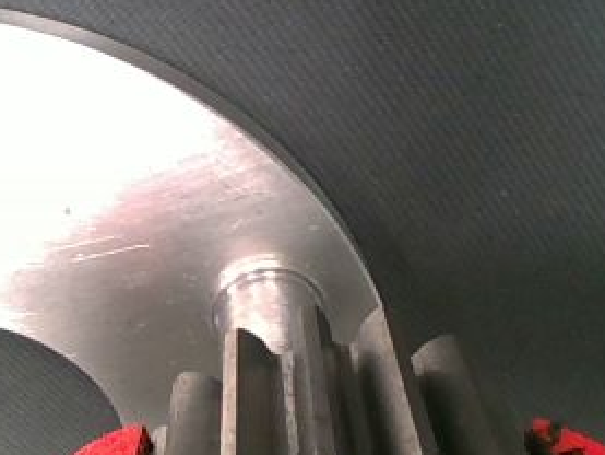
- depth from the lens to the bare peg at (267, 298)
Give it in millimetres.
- It's about 117 millimetres away.
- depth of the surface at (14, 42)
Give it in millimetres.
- It's about 104 millimetres away.
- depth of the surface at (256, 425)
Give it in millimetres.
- It's about 77 millimetres away.
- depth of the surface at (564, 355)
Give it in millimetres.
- It's about 143 millimetres away.
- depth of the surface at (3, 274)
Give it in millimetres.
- It's about 117 millimetres away.
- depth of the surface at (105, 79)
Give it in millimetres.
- It's about 107 millimetres away.
